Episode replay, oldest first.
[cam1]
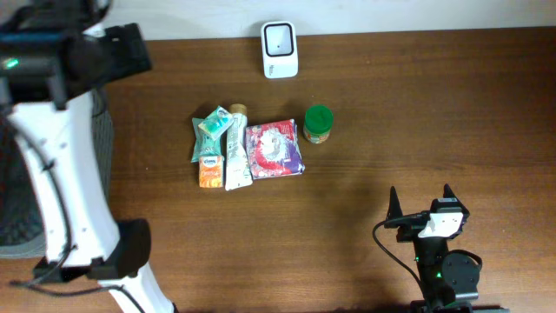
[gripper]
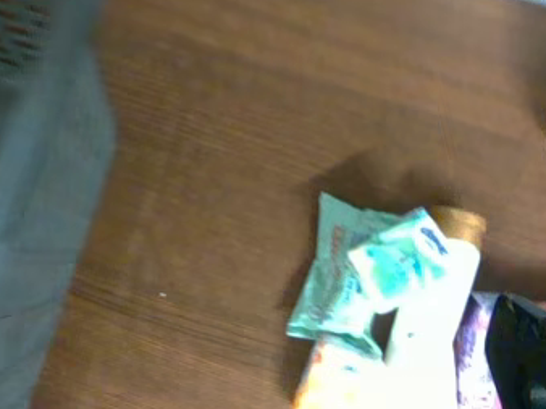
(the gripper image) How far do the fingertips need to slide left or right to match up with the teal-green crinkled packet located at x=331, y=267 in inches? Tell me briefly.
3.3 inches to the right, approximately.

